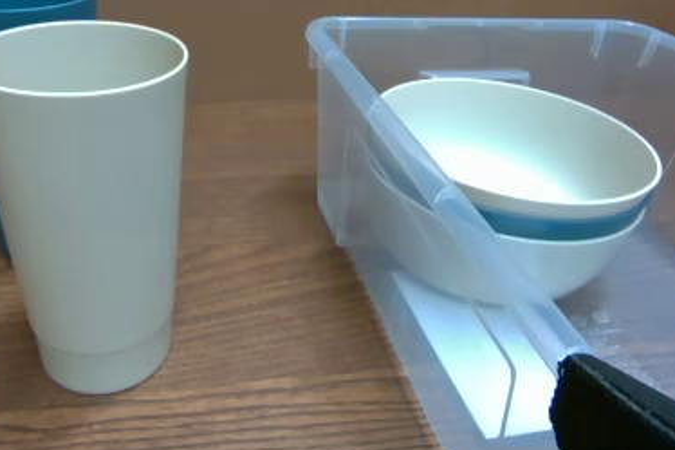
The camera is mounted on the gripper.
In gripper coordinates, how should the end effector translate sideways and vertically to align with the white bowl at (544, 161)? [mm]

193 mm to the right, then 106 mm down

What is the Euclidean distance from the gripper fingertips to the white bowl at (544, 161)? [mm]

374 mm

